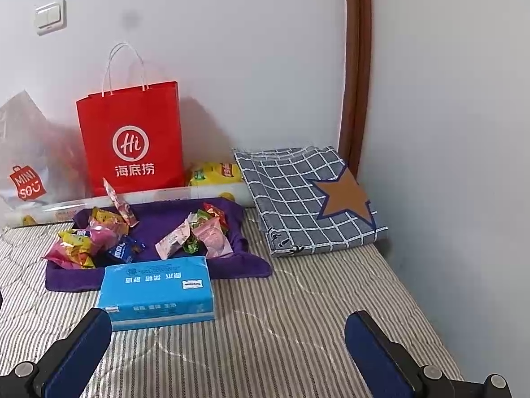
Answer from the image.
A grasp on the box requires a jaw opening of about 3.7 inches.
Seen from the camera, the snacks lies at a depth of 16.4 inches.
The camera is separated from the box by 13.7 inches.
